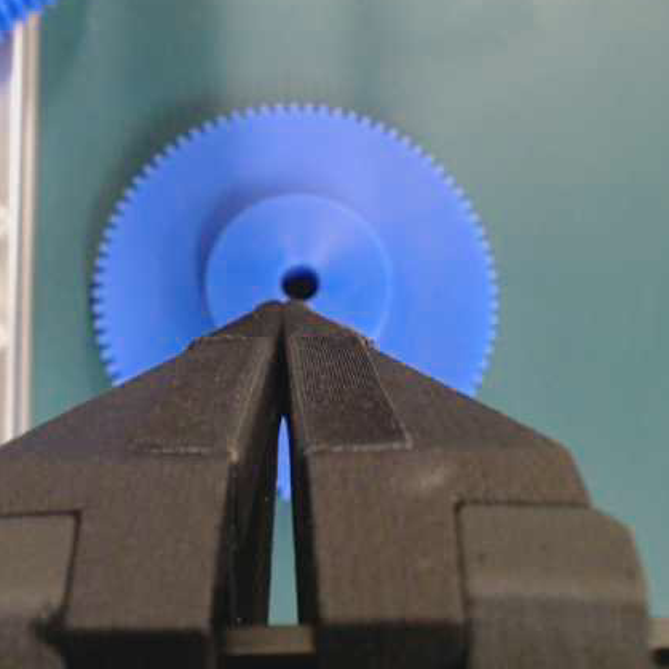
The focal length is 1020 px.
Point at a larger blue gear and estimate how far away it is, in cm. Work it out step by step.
Position in the image: (277, 201)
Edges: (102, 241), (489, 253)
Size in pixels = sqrt((489 - 102)^2 + (253 - 241)^2) = 387 px
Real size: about 12.1 cm
Depth = focal length * real size / size in pixels = 1020 * 12.1 / 387 = 31.9 cm
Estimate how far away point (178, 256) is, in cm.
31.3
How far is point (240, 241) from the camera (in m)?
0.31
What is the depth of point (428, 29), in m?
0.35
